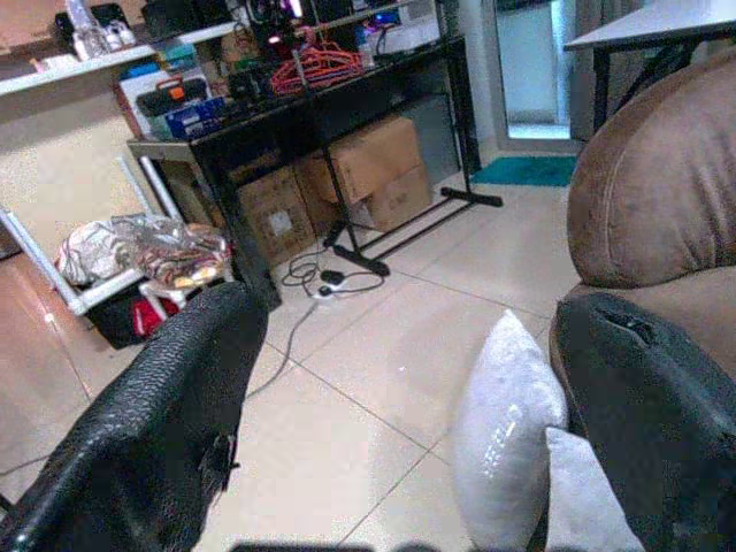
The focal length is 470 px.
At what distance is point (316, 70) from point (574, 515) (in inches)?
59.35

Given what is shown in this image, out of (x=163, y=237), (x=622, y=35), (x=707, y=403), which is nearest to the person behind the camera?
(x=707, y=403)

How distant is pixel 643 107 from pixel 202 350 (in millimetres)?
930

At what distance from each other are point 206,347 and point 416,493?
106.8cm

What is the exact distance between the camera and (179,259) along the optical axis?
1587 mm

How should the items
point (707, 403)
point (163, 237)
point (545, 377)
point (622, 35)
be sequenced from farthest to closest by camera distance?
point (163, 237) > point (622, 35) > point (545, 377) > point (707, 403)

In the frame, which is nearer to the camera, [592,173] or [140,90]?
[592,173]

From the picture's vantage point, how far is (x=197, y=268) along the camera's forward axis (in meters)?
1.61

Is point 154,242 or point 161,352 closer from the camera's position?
point 161,352

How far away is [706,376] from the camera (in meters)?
0.07

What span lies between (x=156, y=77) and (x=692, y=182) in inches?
73.60

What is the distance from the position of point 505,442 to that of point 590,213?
407 millimetres

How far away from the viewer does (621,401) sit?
0.08 metres

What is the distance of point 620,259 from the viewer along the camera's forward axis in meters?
0.80

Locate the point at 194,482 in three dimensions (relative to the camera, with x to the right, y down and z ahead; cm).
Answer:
(-2.6, 3.0, 6.7)

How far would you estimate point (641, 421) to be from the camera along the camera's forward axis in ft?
0.24

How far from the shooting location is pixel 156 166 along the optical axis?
72.81 inches

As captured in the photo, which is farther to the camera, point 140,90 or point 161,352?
point 140,90

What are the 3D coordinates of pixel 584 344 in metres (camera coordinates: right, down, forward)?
(0.039, 0.013, 0.088)

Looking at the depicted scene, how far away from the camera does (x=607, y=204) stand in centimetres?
78.0

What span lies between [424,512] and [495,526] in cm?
23.0

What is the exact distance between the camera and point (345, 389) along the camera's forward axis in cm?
135.3

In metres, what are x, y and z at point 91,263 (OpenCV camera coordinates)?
(-1.083, -0.040, 1.781)
